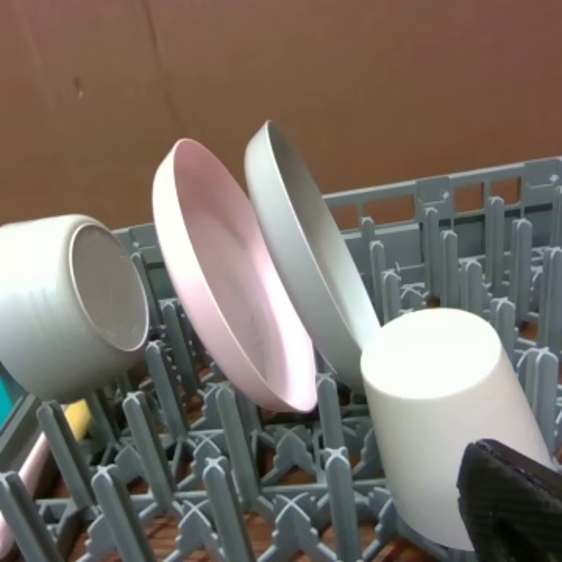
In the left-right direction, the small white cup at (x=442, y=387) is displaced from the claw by 8 cm to the right.
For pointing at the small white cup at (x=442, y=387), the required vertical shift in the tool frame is down.
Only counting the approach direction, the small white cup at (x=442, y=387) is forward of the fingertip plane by 9 cm.
